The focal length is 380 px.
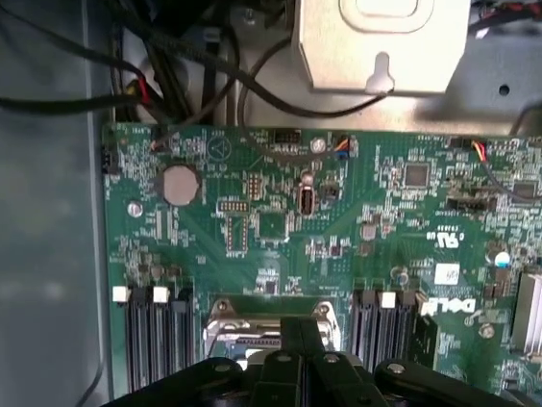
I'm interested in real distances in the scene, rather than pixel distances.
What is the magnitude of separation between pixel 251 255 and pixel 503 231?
13.6cm

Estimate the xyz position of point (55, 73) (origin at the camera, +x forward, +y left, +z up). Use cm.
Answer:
(15.5, 8.8, 5.3)

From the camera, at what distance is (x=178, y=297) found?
19.1cm

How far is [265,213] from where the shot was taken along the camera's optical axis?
200mm

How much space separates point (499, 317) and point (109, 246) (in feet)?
0.722

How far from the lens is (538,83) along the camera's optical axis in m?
0.203

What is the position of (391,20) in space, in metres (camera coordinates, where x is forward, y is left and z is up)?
(0.108, -0.034, 0.052)

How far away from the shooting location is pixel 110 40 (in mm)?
195

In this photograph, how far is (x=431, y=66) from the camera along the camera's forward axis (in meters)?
0.110

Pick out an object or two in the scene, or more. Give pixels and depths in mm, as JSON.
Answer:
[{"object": "motherboard", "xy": [281, 218], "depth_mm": 201}]

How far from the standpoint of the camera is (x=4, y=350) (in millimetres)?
126

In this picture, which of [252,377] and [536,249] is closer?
[252,377]

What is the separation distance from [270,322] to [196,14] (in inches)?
6.30

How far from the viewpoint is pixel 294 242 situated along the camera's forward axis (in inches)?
7.97

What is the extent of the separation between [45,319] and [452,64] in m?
0.173

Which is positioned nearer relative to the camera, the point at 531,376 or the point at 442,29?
the point at 442,29

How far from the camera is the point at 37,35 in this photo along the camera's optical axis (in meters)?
0.143

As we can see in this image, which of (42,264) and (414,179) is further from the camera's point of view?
(414,179)
